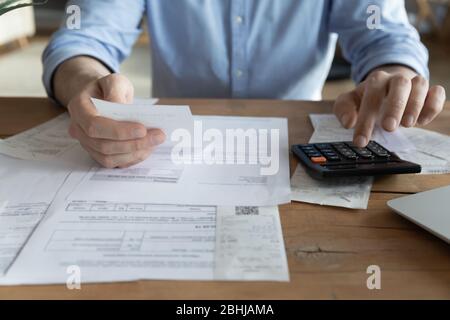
<question>What is the range offset of the surface at [302, 196] behind the surface at [232, 268]? (Unit: centimeters)</question>
<answer>The surface at [302, 196] is 10.1 cm farther back.</answer>
<question>Kindly provide the distance between the shirt cuff at [70, 54] and the printed invoice form at [198, 175]. (Unit: centimeters)</question>
<answer>approx 34.8 cm</answer>
<question>The shirt cuff at [70, 54] or the long receipt strip at [148, 115]: which one is farther away from the camera?</question>
<answer>I think the shirt cuff.</answer>
<question>Estimate, in the real 3D scene, the distance from the surface at [302, 196] to the long receipt strip at [148, 115]. (Unit: centimeters)</question>
<answer>17.9 cm</answer>
